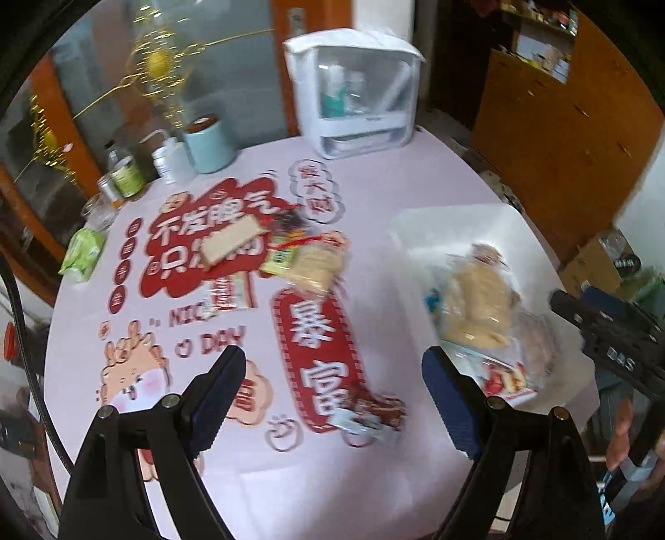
So how far away from us is the point at 195,249 in this picture? Reply in plain English.
Roughly 0.424 meters.
So how far away from us is the dark red wrapper at 366,413 in this picture? Reply in plain English.
Roughly 0.266 meters.
So how far away from us is the smooth pink tabletop at 374,158 in this picture? Reply in plain English.
Roughly 0.549 meters.
So how far away from us is the point at 382,205 in this picture? Reply in plain English.
Roughly 0.461 meters.
So how far away from us is the point at 215,217 in this picture? Reply in plain English.
Roughly 0.466 meters.
